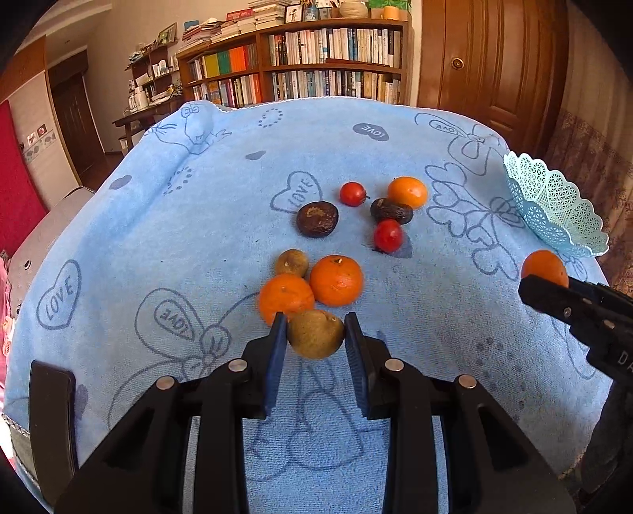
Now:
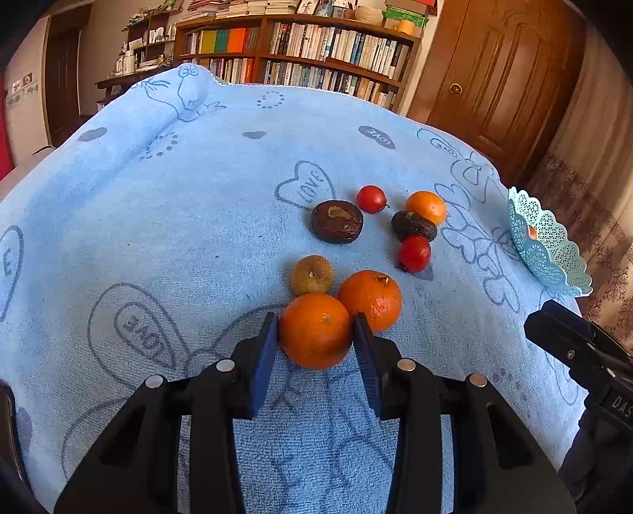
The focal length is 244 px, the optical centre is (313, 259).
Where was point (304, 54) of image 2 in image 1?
[304, 60]
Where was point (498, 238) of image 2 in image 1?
[498, 207]
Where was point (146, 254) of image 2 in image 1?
[175, 266]
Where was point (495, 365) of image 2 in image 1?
[480, 335]
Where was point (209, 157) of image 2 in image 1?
[218, 184]
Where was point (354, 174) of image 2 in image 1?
[342, 173]
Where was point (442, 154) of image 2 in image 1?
[441, 134]
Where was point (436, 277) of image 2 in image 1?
[416, 254]
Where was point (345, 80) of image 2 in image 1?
[349, 77]
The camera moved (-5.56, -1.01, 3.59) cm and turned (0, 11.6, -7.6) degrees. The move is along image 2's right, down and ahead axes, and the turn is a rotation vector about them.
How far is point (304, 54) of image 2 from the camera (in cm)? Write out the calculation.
Match in image 1: (304, 60)
Lens distortion: too large to triangulate
Depth ≈ 95.5 cm
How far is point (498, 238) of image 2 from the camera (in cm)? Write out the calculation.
Match in image 1: (498, 207)
Lens distortion: too large to triangulate
Depth ≈ 26.5 cm
